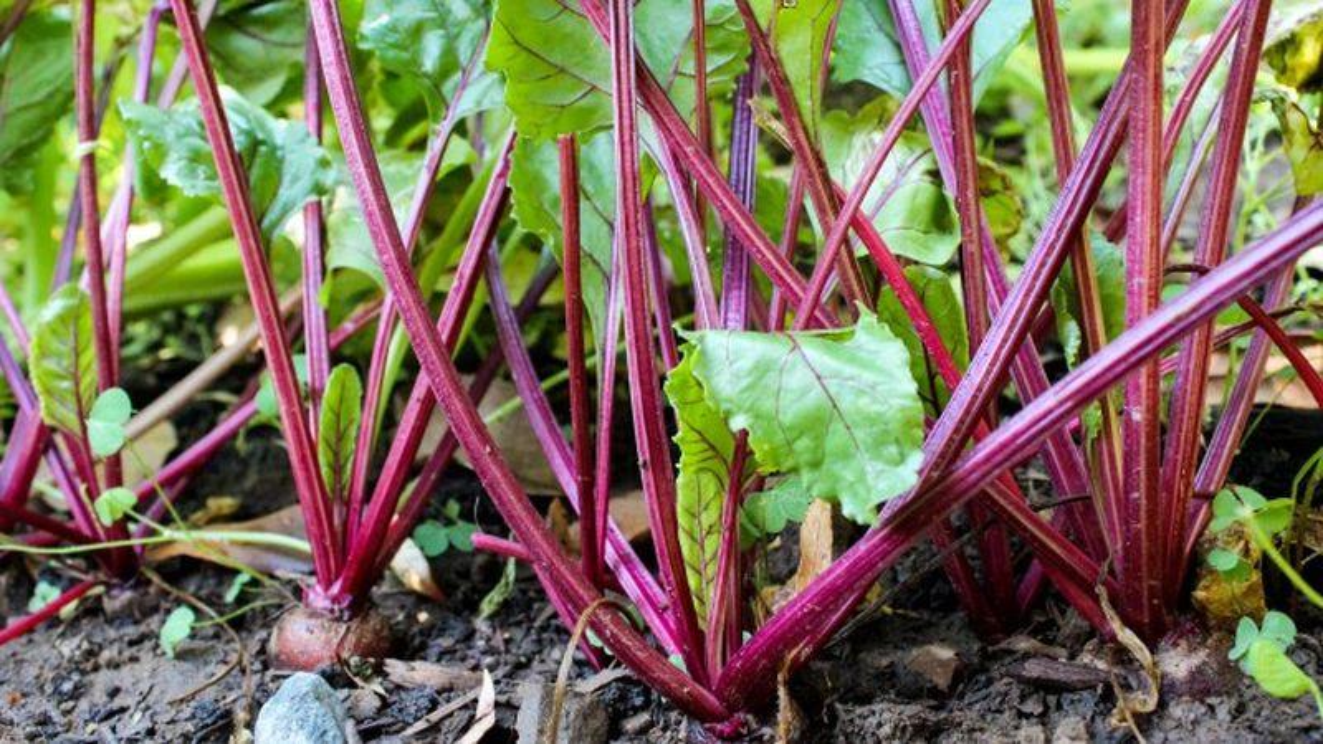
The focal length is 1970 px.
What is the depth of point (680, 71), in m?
0.617
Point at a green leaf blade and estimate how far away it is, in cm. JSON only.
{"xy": [698, 480], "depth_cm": 58.1}
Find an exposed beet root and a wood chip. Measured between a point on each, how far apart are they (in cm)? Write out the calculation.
Exposed beet root: at (326, 639), depth ≈ 66.2 cm
Wood chip: at (430, 675), depth ≈ 64.9 cm
Offset across the image ≈ 3.8 cm
Depth offset = 66.2 - 64.9 = 1.3 cm
Distance = √(offset across the image² + depth offset²) = √(3.8² + 1.3²) = 4.0 cm
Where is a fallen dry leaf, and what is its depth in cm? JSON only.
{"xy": [245, 553], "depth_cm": 73.6}
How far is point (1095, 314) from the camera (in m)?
0.566
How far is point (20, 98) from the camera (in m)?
0.821
